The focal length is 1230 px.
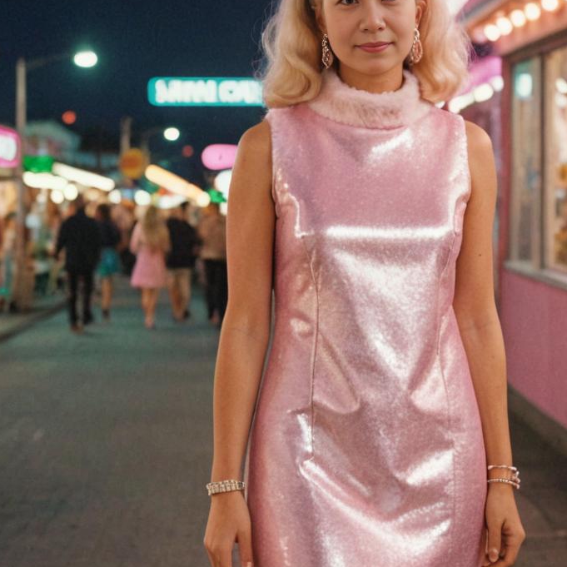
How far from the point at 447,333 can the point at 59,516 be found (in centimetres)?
467

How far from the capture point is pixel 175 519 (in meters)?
6.55

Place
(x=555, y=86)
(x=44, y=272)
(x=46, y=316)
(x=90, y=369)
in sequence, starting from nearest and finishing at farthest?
(x=555, y=86) → (x=90, y=369) → (x=46, y=316) → (x=44, y=272)

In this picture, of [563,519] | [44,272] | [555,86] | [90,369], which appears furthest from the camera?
[44,272]

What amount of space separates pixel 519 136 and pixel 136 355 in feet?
18.4

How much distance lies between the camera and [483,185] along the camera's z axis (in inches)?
96.4

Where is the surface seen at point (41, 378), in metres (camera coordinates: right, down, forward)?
(-2.44, 0.96, 12.47)

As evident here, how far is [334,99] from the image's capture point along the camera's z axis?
7.98ft

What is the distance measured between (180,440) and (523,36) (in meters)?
4.25

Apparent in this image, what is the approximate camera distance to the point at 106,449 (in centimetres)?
854

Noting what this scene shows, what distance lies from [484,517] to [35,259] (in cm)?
2263

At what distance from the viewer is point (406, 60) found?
2566mm

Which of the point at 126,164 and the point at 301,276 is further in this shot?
the point at 126,164

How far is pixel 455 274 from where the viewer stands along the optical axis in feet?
7.90

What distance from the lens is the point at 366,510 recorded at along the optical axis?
2280mm

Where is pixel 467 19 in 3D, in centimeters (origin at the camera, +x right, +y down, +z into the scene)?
(151, -217, 1002)

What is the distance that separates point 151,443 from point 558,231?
3624 mm

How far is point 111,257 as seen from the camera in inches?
822

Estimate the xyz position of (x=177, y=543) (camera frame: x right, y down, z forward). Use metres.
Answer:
(-0.52, 1.28, 6.08)

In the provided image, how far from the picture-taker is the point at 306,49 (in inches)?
97.6

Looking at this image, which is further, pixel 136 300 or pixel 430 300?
pixel 136 300

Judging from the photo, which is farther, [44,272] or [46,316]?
[44,272]

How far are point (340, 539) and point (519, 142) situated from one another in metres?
9.05
